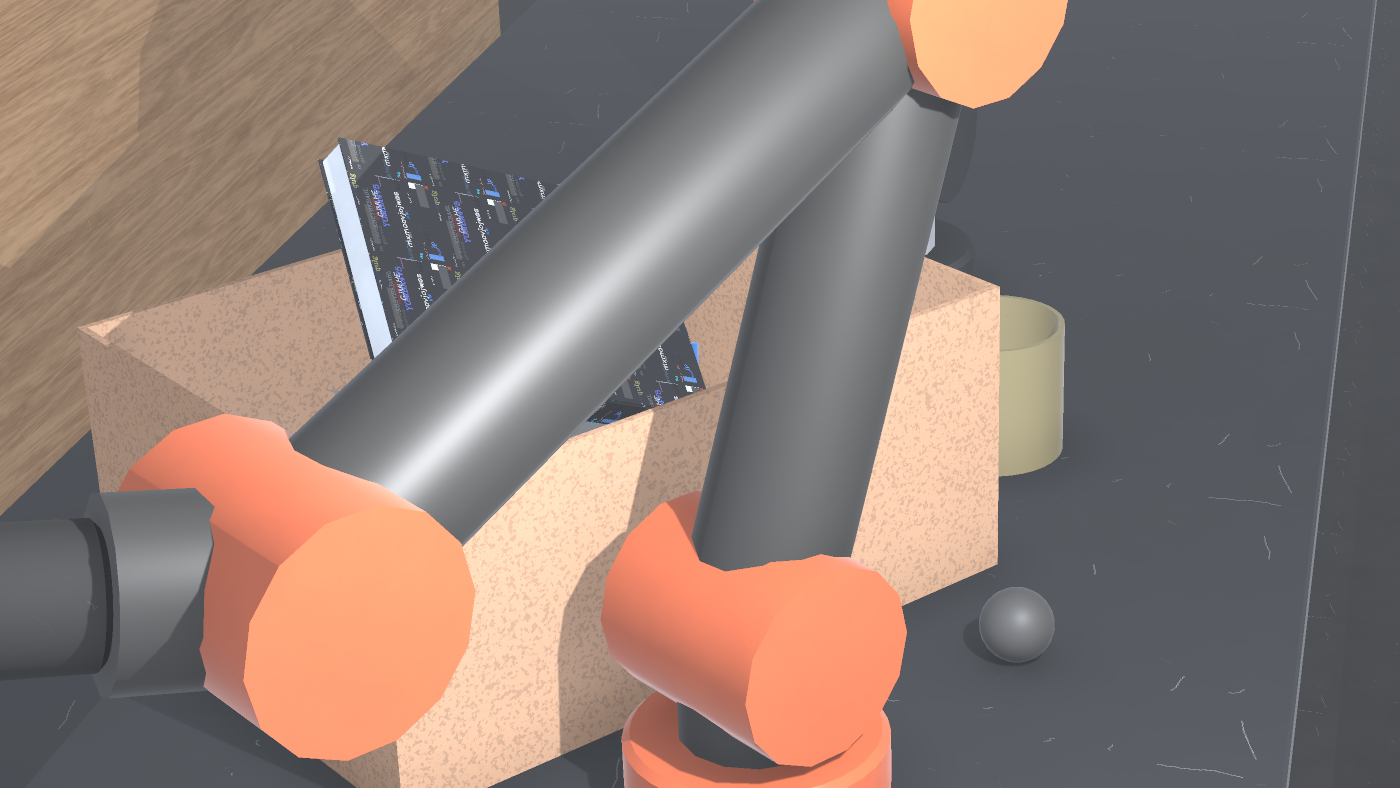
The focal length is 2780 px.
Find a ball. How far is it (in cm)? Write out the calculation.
Position in the image: (1016, 624)
Opposite edges: (1000, 591), (1033, 658)
Apparent size = √((1033 - 1000)² + (658 - 591)²) = 75 px
True size ≈ 3.9 cm
Depth = focal length · true size / apparent size = 2780 · 3.9 / 75 = 144.6 cm
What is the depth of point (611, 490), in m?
1.377
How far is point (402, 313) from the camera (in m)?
1.413
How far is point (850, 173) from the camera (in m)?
1.255
